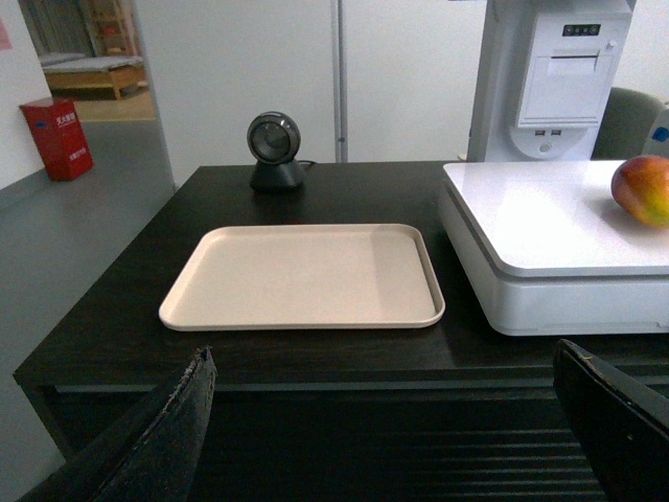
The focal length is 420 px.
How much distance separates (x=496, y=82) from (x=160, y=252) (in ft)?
1.778

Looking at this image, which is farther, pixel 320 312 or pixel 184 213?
pixel 184 213

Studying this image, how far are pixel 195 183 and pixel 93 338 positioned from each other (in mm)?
432

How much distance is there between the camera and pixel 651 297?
36.8cm

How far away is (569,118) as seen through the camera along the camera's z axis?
604 mm

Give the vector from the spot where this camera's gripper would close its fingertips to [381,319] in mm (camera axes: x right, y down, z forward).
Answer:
(30, 39, 340)

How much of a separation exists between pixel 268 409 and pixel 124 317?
196 mm

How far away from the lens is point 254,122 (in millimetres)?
723

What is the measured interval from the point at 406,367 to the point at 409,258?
186 millimetres

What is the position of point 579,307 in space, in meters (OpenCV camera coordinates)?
(0.209, 0.042, 0.373)

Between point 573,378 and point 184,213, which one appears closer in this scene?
point 573,378

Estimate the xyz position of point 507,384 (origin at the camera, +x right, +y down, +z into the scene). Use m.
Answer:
(0.152, 0.115, 0.390)

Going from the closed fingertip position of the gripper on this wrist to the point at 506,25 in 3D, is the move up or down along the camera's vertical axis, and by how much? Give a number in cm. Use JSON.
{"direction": "up", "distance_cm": 34.6}

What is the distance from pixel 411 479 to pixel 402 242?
0.290 metres

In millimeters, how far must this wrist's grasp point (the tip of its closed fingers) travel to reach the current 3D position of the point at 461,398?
329

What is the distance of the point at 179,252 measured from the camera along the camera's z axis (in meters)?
0.580

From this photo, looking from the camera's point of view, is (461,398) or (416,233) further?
(416,233)

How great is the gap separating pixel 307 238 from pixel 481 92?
0.367 m

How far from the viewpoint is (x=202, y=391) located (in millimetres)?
82

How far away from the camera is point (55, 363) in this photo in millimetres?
402

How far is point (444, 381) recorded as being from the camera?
38.9 centimetres

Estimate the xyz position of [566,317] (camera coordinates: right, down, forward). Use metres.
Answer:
(0.200, 0.051, 0.377)

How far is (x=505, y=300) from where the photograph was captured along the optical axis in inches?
14.83

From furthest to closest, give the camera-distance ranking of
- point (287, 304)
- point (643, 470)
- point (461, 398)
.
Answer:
point (287, 304) > point (461, 398) > point (643, 470)

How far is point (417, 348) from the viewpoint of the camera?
406 millimetres

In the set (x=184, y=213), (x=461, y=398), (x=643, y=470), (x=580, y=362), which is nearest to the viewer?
(x=643, y=470)

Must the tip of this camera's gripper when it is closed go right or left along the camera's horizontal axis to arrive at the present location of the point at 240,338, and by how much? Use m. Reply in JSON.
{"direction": "left", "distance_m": 0.113}
